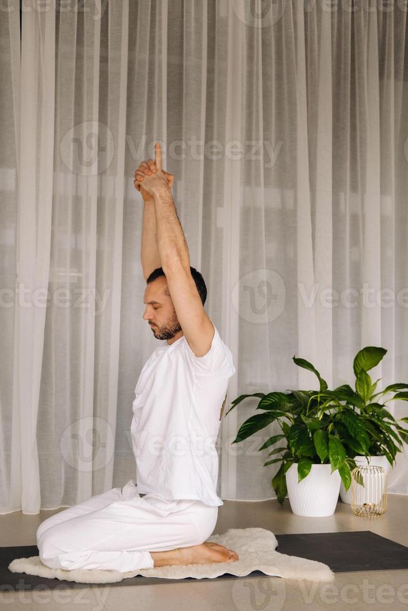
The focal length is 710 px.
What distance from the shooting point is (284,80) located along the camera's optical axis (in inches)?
153

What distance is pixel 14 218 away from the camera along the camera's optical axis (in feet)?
11.4

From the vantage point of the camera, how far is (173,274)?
2.18 metres

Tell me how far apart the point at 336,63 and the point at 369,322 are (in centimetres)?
149

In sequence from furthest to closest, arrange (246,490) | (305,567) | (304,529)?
(246,490) → (304,529) → (305,567)

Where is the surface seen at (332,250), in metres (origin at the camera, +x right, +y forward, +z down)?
(0.72, 4.01, -0.31)

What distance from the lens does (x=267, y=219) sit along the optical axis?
3873 mm

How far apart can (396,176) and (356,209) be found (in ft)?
1.14

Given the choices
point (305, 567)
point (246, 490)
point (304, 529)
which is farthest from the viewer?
point (246, 490)

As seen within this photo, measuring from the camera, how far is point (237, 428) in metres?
3.73

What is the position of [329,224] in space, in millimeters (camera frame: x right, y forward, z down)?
(693, 3934, -448)

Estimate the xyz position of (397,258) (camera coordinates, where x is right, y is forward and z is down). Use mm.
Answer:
(1145, 4195, -278)

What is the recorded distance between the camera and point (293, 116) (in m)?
3.91

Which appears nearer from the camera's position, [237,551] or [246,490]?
[237,551]

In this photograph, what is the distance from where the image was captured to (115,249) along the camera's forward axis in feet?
11.6

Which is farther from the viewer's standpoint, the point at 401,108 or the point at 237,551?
the point at 401,108

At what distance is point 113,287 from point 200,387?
136cm

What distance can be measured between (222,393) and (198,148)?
1.78m

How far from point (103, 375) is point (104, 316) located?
0.29m

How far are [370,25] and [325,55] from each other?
1.21ft

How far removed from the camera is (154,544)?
227 centimetres

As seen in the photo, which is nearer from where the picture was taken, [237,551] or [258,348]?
[237,551]

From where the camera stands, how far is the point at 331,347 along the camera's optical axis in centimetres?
391
